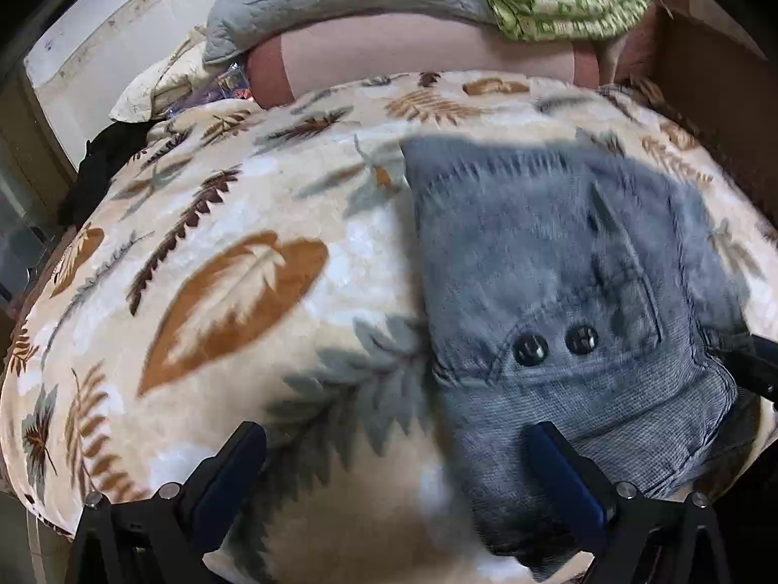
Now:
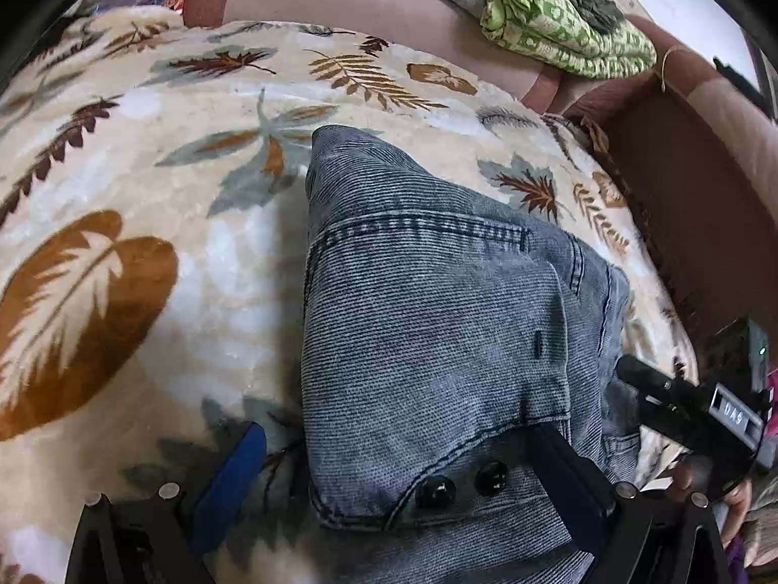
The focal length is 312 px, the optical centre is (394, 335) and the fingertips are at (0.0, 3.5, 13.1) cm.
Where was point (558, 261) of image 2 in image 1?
[605, 172]
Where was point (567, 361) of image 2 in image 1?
[625, 233]
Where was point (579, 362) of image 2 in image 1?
[644, 239]
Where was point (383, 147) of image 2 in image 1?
[451, 140]
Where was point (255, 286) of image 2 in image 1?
[387, 251]
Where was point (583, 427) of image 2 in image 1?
[662, 289]
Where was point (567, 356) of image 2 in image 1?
[623, 228]
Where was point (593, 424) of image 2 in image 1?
[674, 291]
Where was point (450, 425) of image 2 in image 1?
[531, 289]
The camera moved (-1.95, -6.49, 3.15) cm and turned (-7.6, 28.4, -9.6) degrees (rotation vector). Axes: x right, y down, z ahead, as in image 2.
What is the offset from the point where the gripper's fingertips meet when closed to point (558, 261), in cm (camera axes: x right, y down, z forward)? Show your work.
Match in image 1: (605, 172)
Lens distortion: too large to triangulate
Depth ≈ 13.7 cm
Right of the camera ≈ 8.2 cm
Down from the camera ≈ -3.7 cm
Offset = (right, down, depth) − fingertips = (8.2, -3.7, 13.7) − (0.0, 3.5, 13.1) = (8.2, -7.2, 0.6) cm
Between the fingers? no
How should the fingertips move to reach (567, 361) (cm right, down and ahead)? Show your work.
Match in image 1: (625, 233)
Lens distortion: too large to triangulate
Depth ≈ 11.1 cm
Right of the camera ≈ 6.9 cm
Down from the camera ≈ 1.1 cm
Offset = (right, down, depth) − fingertips = (6.9, 1.1, 11.1) − (0.0, 3.5, 13.1) = (6.9, -2.4, -2.0) cm
Between the fingers? no
